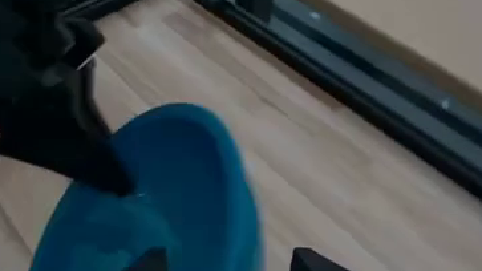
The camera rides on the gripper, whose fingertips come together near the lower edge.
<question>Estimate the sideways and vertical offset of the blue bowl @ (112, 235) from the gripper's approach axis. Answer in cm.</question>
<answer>5 to the left; 6 down</answer>
